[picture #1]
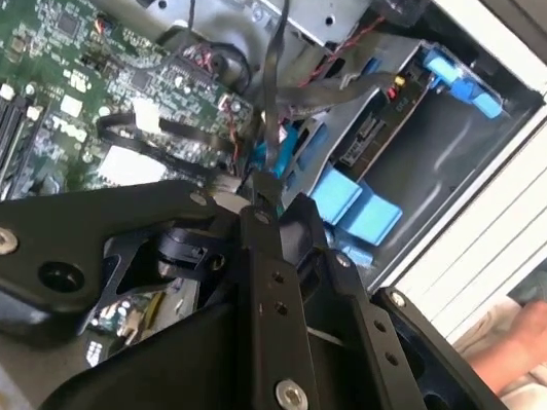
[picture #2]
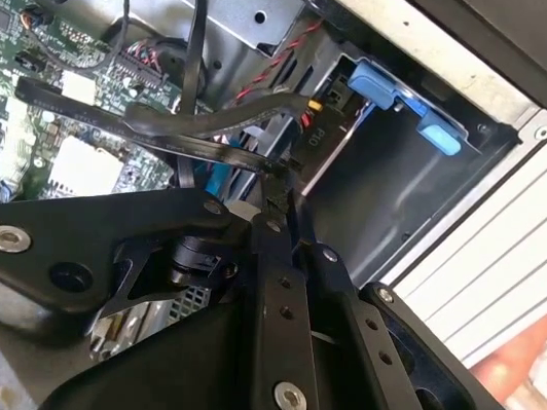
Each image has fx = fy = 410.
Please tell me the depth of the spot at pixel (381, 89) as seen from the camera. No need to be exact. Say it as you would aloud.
six inches

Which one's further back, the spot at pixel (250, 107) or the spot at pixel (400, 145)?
the spot at pixel (400, 145)

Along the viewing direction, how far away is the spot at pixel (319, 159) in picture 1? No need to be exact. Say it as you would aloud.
nine inches

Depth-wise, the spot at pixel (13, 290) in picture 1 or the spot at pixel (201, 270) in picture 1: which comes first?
the spot at pixel (13, 290) in picture 1

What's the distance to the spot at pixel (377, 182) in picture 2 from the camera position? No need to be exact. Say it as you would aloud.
nine inches

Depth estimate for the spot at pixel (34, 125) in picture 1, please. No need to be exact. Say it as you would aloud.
twelve inches

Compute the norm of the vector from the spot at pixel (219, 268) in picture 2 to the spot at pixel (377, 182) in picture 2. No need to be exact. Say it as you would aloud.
five inches

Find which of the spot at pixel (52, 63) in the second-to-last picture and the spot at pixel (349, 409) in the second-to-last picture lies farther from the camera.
the spot at pixel (52, 63) in the second-to-last picture

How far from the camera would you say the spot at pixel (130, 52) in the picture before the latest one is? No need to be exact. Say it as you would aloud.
twelve inches

